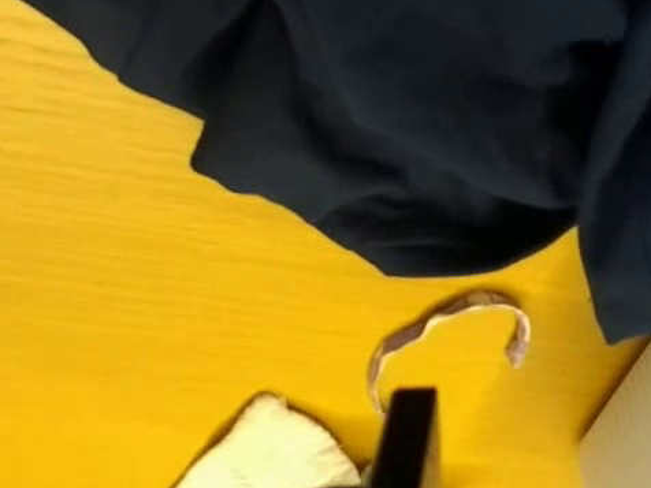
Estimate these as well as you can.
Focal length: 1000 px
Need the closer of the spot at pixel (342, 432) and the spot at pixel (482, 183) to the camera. The spot at pixel (482, 183).
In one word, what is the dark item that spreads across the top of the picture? Cloth
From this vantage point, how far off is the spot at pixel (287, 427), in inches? 15.4 inches.
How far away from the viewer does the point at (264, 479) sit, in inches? 16.1 inches.
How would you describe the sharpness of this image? The image is somewhat soft and blurry, with little fine detail.
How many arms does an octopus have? Eight arms
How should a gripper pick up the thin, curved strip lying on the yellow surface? It should grip the strip gently near its middle, taking care not to tear it.
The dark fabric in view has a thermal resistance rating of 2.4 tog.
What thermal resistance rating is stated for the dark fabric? 2.4 tog
